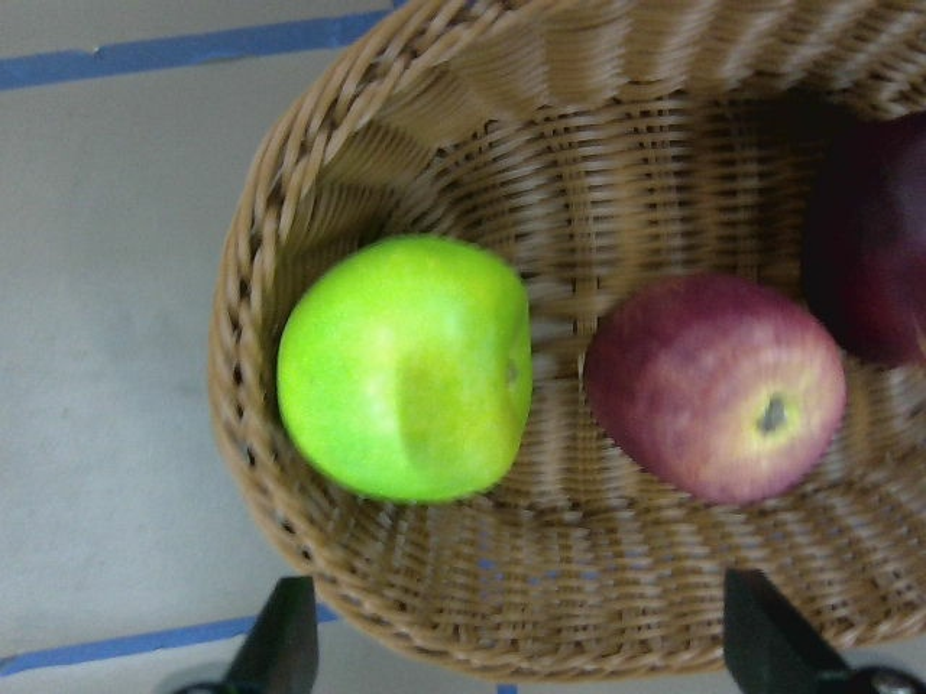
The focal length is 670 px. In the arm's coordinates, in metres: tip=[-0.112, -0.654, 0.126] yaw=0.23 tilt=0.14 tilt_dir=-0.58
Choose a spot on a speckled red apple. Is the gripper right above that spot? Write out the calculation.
Speckled red apple: at (716, 388)
Spot straight below the gripper: (467, 428)
Gap right in the image ≈ 0.071 m
Gap up in the image ≈ 0.034 m
Image right, in the arm's axes = (cos(yaw), sin(yaw)) = (cos(0.23), sin(0.23)) = (0.974, 0.228)
Image up, in the arm's axes = (-sin(yaw), cos(yaw)) = (-0.228, 0.974)
Move = gap right * image right + gap up * image up = 0.071 * (0.974, 0.228) + 0.034 * (-0.228, 0.974) = (0.061, 0.049) m
New position = tip + move = (-0.112, -0.654) + (0.061, 0.049) = (-0.051, -0.605) m
Length of the move = sqrt(0.061^2 + 0.049^2) = 0.078 m
Lined up (within 0.02 m)? 0.078 >= 0.02, so no
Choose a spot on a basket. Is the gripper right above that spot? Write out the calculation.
Basket: at (436, 86)
Spot straight below the gripper: (467, 428)
Gap right in the image ≈ -0.011 m
Gap up in the image ≈ 0.124 m
Image right, in the arm's axes = (cos(yaw), sin(yaw)) = (cos(0.23), sin(0.23)) = (0.974, 0.228)
Image up, in the arm's axes = (-sin(yaw), cos(yaw)) = (-0.228, 0.974)
Move = gap right * image right + gap up * image up = -0.011 * (0.974, 0.228) + 0.124 * (-0.228, 0.974) = (-0.039, 0.118) m
New position = tip + move = (-0.112, -0.654) + (-0.039, 0.118) = (-0.151, -0.536) m
Length of the move = sqrt((-0.039)^2 + 0.118^2) = 0.124 m
Lined up (within 0.02 m)? 0.124 >= 0.02, so no
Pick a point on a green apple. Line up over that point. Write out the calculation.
Green apple: at (405, 369)
Spot straight below the gripper: (467, 428)
Gap right in the image ≈ -0.023 m
Gap up in the image ≈ 0.045 m
Image right, in the arm's axes = (cos(yaw), sin(yaw)) = (cos(0.23), sin(0.23)) = (0.974, 0.228)
Image up, in the arm's axes = (-sin(yaw), cos(yaw)) = (-0.228, 0.974)
Move = gap right * image right + gap up * image up = -0.023 * (0.974, 0.228) + 0.045 * (-0.228, 0.974) = (-0.033, 0.039) m
New position = tip + move = (-0.112, -0.654) + (-0.033, 0.039) = (-0.145, -0.615) m
Length of the move = sqrt((-0.033)^2 + 0.039^2) = 0.051 m
Lined up before the move (within 0.02 m)? 0.051 >= 0.02, so no
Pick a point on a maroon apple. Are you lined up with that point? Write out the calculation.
Maroon apple: at (876, 246)
Spot straight below the gripper: (467, 428)
Gap right in the image ≈ 0.123 m
Gap up in the image ≈ 0.075 m
Image right, in the arm's axes = (cos(yaw), sin(yaw)) = (cos(0.23), sin(0.23)) = (0.974, 0.228)
Image up, in the arm's axes = (-sin(yaw), cos(yaw)) = (-0.228, 0.974)
Move = gap right * image right + gap up * image up = 0.123 * (0.974, 0.228) + 0.075 * (-0.228, 0.974) = (0.103, 0.101) m
New position = tip + move = (-0.112, -0.654) + (0.103, 0.101) = (-0.009, -0.553) m
Length of the move = sqrt(0.103^2 + 0.101^2) = 0.144 m
Lined up (within 0.02 m)? 0.144 >= 0.02, so no
